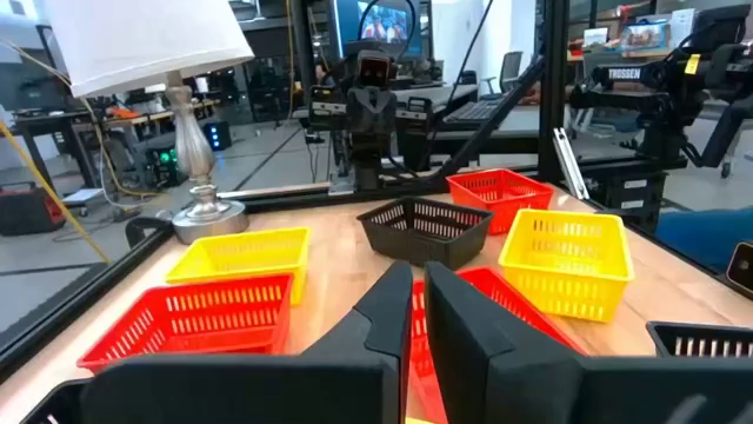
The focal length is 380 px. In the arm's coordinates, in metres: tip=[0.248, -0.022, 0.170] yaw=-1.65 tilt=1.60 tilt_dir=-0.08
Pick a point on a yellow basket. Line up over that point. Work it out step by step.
Yellow basket: at (558, 280)
Where the gripper would land: below the image
Error right in the image ≈ 0.141 m
Error up in the image ≈ 0.214 m
Image right, in the arm's axes = (cos(yaw), sin(yaw)) = (cos(-1.65), sin(-1.65)) = (-0.079, -0.997)
Image up, in the arm's axes = (-sin(yaw), cos(yaw)) = (0.997, -0.079)
Move = error right × image right + error up × image up = 0.141 × (-0.079, -0.997) + 0.214 × (0.997, -0.079) = (0.202, -0.157) m
Target = tip + move = (0.248, -0.022) + (0.202, -0.157) = (0.450, -0.179) m
Length of the move = √(0.202² + (-0.157)²) = 0.256 m
Already lined up (within 0.02 m)? 0.256 ≥ 0.02, so no
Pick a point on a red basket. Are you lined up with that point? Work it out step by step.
Red basket: at (213, 317)
Where the gripper would land: below the image
Error right in the image ≈ -0.195 m
Error up in the image ≈ 0.235 m
Image right, in the arm's axes = (cos(yaw), sin(yaw)) = (cos(-1.65), sin(-1.65)) = (-0.079, -0.997)
Image up, in the arm's axes = (-sin(yaw), cos(yaw)) = (0.997, -0.079)
Move = error right × image right + error up × image up = -0.195 × (-0.079, -0.997) + 0.235 × (0.997, -0.079) = (0.250, 0.176) m
Target = tip + move = (0.248, -0.022) + (0.250, 0.176) = (0.498, 0.154) m
Length of the move = √(0.250² + 0.176²) = 0.306 m
Lined up (within 0.02 m)? 0.306 ≥ 0.02, so no
